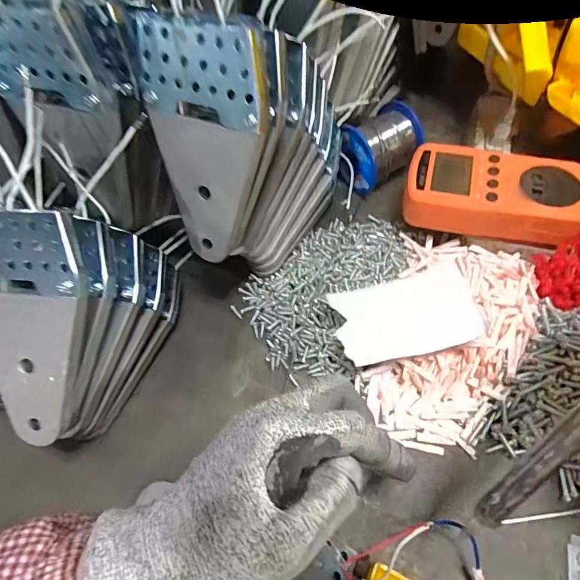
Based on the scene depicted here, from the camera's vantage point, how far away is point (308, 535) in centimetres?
16.6

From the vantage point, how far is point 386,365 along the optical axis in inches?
11.21

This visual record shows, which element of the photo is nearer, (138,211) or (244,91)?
(244,91)

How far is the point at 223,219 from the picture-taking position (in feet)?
0.784

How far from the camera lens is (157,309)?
0.288m

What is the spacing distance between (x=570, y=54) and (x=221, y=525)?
377 millimetres

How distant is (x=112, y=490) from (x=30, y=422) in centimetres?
8.6

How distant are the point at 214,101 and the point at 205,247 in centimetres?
9.3

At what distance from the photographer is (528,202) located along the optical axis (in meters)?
0.287

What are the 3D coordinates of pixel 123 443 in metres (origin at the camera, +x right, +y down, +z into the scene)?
(-0.122, 0.112, 0.288)

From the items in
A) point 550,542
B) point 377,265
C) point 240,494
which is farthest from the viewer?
point 377,265

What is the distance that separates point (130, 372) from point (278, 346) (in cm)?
11.0

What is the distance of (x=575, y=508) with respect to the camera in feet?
0.799

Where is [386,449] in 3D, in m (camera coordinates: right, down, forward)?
(0.048, 0.080, 0.197)

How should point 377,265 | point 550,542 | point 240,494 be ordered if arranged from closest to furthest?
point 240,494 < point 550,542 < point 377,265

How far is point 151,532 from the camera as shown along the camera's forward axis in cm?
17.9

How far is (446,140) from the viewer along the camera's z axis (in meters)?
0.418

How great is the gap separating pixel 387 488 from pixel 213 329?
172 millimetres

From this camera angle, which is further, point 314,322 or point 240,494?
point 314,322

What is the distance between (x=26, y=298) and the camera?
212mm

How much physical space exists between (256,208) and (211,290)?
4.13 inches

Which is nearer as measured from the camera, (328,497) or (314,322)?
(328,497)

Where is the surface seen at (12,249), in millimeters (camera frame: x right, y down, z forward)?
(-144, -21, 204)
